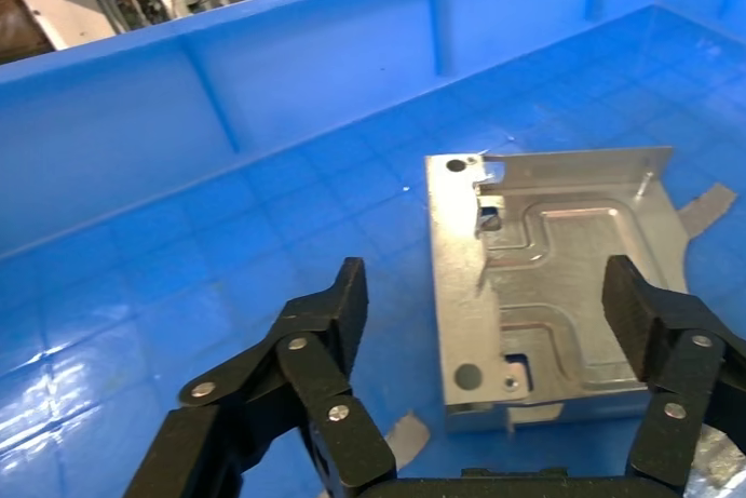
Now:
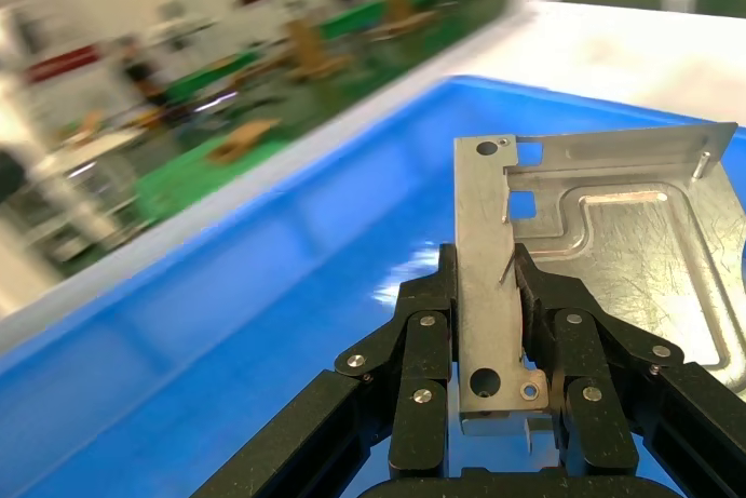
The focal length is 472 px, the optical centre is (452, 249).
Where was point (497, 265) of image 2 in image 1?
moved
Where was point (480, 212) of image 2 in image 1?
moved
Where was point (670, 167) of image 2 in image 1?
moved
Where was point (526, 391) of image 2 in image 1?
moved
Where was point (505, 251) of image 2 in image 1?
moved
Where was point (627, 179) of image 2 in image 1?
moved
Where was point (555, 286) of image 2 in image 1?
on the gripper
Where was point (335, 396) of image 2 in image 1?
on the gripper
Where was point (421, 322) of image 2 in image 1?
on the gripper
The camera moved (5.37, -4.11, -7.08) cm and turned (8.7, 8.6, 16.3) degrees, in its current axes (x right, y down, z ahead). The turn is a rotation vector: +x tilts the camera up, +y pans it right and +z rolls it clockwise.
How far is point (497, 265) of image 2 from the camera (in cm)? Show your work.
In image 1: it moved, so can't triangulate
Depth by eye ≈ 16.3 cm
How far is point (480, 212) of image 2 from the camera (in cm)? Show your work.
In image 1: it moved, so can't triangulate
Depth by eye ≈ 17.5 cm
